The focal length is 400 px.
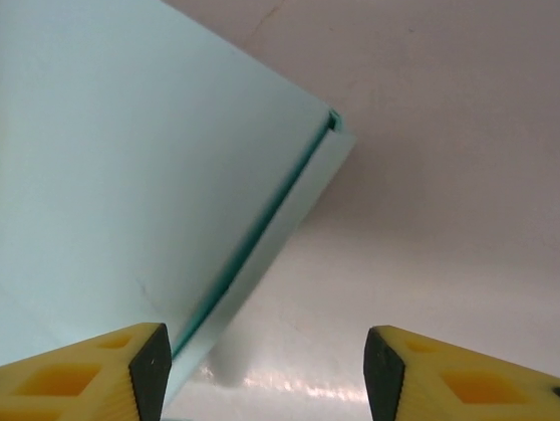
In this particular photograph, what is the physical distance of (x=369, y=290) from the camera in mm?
139

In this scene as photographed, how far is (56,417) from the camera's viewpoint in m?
0.056

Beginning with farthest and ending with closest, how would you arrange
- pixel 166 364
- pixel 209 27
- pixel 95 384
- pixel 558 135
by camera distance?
1. pixel 209 27
2. pixel 558 135
3. pixel 166 364
4. pixel 95 384

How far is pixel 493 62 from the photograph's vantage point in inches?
4.87

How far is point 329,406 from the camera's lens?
14.7 cm

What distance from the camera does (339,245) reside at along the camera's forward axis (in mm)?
140

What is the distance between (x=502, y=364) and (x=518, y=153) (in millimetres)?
77

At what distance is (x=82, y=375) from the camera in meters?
0.070

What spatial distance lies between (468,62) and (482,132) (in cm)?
2.2

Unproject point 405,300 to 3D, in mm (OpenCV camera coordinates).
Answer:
(43, 31, 137)

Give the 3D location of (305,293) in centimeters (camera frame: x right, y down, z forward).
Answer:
(0.9, 3.0, 14.5)

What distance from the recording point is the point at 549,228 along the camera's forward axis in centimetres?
12.5

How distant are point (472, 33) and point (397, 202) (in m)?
0.057

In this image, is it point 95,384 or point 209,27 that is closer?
point 95,384

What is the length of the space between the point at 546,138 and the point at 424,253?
51 millimetres

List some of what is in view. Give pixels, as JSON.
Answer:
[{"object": "paper box", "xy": [93, 142]}]

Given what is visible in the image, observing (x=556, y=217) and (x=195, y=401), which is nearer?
(x=556, y=217)

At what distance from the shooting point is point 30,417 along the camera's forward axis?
0.057 meters
